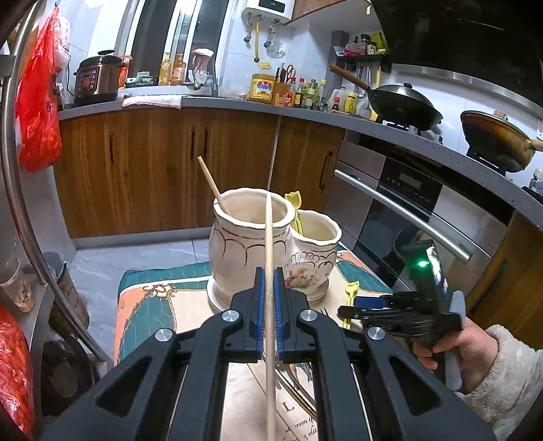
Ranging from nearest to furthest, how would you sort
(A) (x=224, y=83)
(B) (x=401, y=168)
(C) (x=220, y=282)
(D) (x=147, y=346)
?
1. (D) (x=147, y=346)
2. (C) (x=220, y=282)
3. (B) (x=401, y=168)
4. (A) (x=224, y=83)

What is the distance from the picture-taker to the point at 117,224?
0.926 metres

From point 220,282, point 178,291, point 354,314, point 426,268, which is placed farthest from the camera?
point 178,291

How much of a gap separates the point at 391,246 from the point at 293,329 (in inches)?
22.82

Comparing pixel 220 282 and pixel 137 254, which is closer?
pixel 220 282

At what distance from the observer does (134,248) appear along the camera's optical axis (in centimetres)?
102.3

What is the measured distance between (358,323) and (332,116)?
25.54 inches

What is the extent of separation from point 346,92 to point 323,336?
1518mm

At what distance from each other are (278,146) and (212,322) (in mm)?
1100

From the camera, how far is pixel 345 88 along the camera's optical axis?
4.036 ft

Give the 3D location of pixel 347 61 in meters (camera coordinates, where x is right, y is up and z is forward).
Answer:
(0.521, 1.075, 1.083)

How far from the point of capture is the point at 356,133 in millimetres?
668

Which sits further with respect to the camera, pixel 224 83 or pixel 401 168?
pixel 224 83

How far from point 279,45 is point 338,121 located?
46.42 inches

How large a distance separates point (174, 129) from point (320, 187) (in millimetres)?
693

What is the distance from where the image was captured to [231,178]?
3.605 ft

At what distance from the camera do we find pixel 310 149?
0.840 m

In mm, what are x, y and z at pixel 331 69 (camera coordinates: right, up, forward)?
(222, 552, 615)

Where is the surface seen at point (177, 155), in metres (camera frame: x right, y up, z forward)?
(-0.444, 0.307, 0.913)

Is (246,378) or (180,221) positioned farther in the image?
(180,221)

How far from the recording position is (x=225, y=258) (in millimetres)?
207

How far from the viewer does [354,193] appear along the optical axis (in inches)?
25.81

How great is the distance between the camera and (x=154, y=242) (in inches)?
42.69
